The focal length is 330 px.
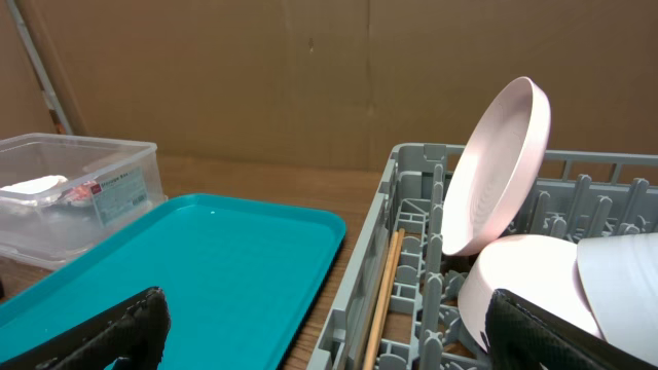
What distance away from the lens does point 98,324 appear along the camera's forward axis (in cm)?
7.0

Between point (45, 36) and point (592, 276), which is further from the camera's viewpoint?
point (45, 36)

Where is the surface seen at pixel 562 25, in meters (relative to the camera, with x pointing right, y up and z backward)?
(0.323, 0.216, -0.450)

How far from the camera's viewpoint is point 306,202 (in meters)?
0.540

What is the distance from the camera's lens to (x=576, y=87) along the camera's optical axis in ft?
1.555

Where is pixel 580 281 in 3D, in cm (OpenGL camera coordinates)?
(16.7, -6.4, -21.7)

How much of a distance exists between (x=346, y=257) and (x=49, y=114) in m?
1.014

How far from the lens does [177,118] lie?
0.746 metres

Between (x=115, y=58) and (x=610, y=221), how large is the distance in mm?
929

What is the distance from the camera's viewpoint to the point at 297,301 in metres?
0.342

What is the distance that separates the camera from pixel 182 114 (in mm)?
735

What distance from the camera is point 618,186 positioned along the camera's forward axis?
0.392m

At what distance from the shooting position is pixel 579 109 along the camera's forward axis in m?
0.484

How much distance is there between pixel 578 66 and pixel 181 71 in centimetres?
69.3

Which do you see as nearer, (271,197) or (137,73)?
(271,197)

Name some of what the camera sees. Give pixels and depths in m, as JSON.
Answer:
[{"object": "brown cardboard wall", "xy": [307, 71], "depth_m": 0.595}]

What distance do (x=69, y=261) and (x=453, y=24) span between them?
0.613 m

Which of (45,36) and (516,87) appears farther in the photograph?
(45,36)
